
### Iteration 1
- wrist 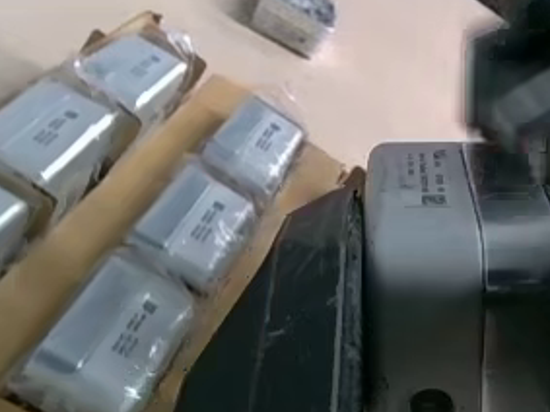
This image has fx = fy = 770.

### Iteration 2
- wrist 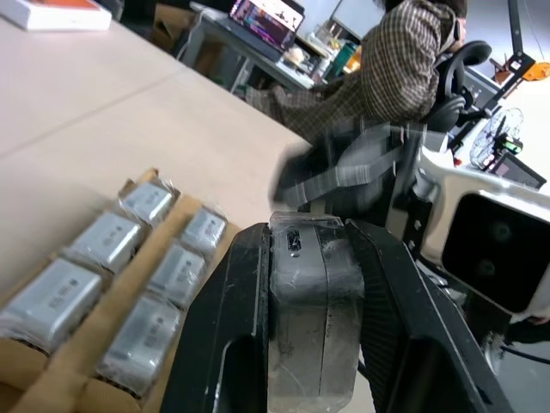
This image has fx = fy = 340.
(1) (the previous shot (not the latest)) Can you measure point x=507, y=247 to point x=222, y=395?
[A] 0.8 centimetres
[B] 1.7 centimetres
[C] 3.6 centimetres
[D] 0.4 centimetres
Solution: C
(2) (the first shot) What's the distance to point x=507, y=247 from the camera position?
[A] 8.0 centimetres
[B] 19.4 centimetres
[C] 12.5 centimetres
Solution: A
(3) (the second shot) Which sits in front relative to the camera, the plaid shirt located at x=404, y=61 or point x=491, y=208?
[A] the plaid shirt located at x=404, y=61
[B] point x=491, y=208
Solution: B
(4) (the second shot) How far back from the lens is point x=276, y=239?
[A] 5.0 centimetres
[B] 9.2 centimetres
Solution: B
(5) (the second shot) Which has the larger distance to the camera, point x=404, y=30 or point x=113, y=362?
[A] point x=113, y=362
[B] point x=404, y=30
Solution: B
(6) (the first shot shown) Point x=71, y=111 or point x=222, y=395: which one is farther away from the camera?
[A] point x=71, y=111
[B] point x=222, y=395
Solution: A
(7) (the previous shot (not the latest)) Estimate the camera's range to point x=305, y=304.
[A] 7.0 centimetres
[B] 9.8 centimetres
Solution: A
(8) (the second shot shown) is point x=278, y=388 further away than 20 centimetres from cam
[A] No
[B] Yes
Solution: A
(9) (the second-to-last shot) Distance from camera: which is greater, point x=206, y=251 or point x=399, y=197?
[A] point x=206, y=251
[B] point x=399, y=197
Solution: A
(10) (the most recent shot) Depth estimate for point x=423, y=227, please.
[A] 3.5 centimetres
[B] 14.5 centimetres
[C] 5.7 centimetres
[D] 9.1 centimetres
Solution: B
